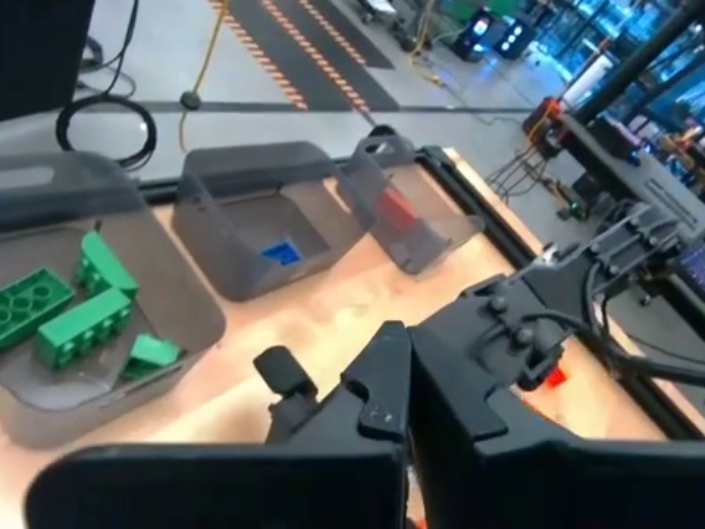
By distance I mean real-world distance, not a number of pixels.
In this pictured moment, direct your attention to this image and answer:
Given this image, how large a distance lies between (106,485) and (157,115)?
2138 mm

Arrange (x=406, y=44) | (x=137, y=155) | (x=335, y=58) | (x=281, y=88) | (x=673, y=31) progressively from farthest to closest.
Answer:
(x=406, y=44) > (x=335, y=58) > (x=281, y=88) > (x=137, y=155) > (x=673, y=31)

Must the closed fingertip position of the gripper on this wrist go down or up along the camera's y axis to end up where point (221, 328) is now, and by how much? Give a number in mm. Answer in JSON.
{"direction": "down", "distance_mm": 28}

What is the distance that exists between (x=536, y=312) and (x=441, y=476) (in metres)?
0.301

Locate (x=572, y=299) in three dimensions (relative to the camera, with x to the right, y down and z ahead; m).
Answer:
(0.178, 0.028, 0.381)

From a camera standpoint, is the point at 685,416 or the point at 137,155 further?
the point at 137,155

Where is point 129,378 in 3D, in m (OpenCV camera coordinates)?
(-0.172, 0.088, 0.370)

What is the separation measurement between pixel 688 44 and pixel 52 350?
4.837 ft

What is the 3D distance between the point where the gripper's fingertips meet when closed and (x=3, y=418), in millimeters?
307

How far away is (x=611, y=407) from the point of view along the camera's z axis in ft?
2.421

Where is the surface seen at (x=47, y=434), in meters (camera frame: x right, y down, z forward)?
(-0.190, 0.106, 0.296)

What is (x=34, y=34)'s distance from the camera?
1311mm

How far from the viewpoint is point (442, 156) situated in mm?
957

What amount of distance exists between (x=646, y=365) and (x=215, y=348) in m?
0.730

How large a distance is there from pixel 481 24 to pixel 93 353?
5.402 m

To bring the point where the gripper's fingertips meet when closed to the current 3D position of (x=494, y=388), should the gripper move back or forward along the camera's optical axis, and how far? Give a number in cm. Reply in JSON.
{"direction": "back", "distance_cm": 3.7}

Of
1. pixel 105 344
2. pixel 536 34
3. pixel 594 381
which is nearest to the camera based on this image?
pixel 105 344

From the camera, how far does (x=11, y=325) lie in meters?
0.336

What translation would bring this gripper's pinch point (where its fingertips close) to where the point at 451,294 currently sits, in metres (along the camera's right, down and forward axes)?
(0.134, 0.024, 0.586)

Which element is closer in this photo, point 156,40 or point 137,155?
point 137,155

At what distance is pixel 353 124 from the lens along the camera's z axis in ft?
9.328

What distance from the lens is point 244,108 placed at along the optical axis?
7.602 ft

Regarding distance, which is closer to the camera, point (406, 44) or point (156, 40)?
point (156, 40)

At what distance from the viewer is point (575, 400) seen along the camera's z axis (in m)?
0.700

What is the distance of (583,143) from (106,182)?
48.45 inches

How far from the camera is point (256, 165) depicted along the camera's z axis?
54.7cm

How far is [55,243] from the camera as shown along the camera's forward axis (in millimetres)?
409
